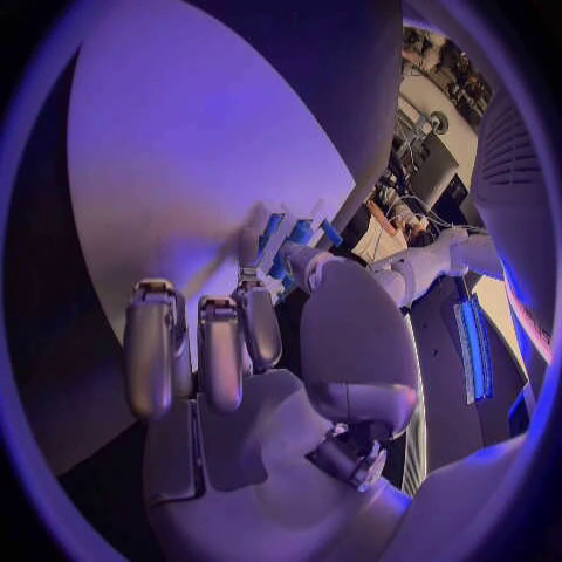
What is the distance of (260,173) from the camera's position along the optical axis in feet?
0.323

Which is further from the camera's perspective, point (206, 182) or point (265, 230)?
point (265, 230)

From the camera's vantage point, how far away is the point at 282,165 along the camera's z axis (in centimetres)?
10.8

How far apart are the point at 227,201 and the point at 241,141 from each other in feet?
0.107

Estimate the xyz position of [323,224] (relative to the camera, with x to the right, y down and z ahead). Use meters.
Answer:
(0.080, -0.078, 0.262)

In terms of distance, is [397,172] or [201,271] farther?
[397,172]

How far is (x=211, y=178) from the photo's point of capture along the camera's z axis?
74 mm

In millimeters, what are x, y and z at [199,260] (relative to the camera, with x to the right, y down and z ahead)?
(-57, -11, 107)

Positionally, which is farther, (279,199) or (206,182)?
(279,199)

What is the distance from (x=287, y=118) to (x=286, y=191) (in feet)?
0.187

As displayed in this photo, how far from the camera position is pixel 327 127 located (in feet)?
0.362

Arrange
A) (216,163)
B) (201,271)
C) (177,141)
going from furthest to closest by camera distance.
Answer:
(201,271) → (216,163) → (177,141)

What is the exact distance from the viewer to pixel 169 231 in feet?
0.239

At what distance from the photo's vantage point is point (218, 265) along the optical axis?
13.0 centimetres

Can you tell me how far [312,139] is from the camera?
11.0cm

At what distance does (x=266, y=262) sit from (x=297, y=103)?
4.74 inches

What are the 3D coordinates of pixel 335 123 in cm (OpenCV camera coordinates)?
(5.4, -11.7, 11.4)

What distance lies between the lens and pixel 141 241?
61 millimetres

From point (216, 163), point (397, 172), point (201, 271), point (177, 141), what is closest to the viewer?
point (177, 141)

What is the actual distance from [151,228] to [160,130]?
39mm

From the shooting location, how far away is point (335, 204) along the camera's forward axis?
10.80 inches
